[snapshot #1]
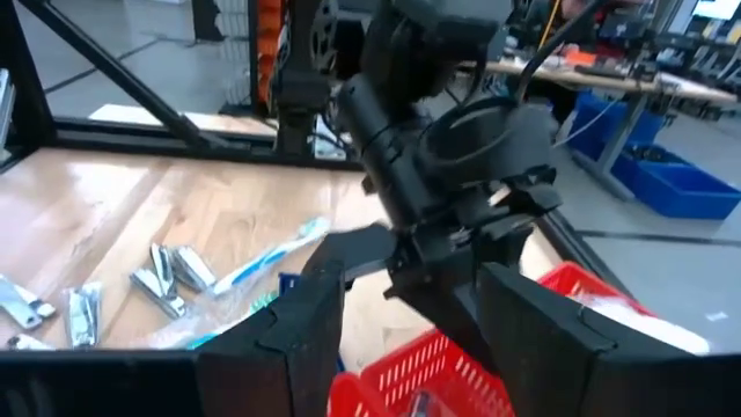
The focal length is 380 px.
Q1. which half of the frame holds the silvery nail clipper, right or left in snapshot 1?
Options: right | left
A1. left

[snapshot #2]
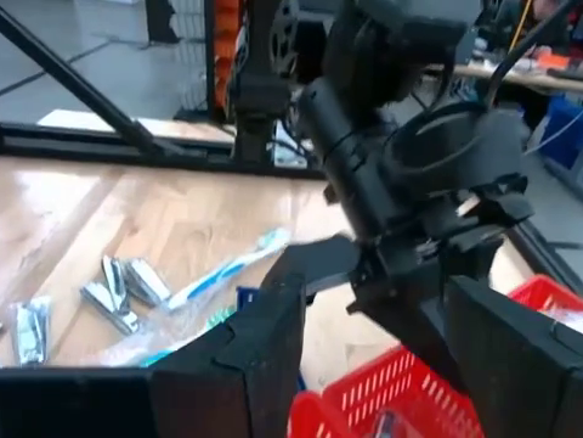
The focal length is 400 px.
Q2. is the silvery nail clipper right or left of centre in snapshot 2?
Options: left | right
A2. left

